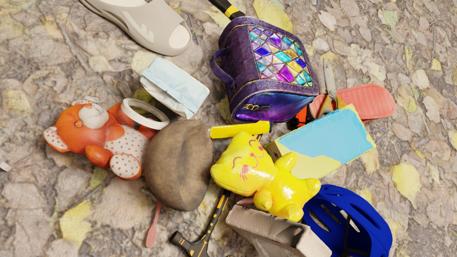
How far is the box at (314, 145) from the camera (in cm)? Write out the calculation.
Opposite edges: (272, 160), (357, 113)
Real size ~ 22.0 cm
Size in the image = sqrt((357 - 272)**2 + (160 - 113)**2) = 97 px
Focal length ~ 330 px
Depth = focal length * real size / size in the image = 330 * 22.0 / 97 = 74.8 cm
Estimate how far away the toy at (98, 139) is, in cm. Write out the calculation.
Opposite edges: (45, 130), (142, 172)
Real size ~ 18.6 cm
Size in the image = sqrt((142 - 45)**2 + (172 - 130)**2) = 106 px
Depth = focal length * real size / size in the image = 330 * 18.6 / 106 = 57.9 cm
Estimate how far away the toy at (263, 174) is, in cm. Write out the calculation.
Opposite edges: (228, 144), (315, 195)
Real size ~ 19.4 cm
Size in the image = sqrt((315 - 228)**2 + (195 - 144)**2) = 101 px
Depth = focal length * real size / size in the image = 330 * 19.4 / 101 = 63.4 cm
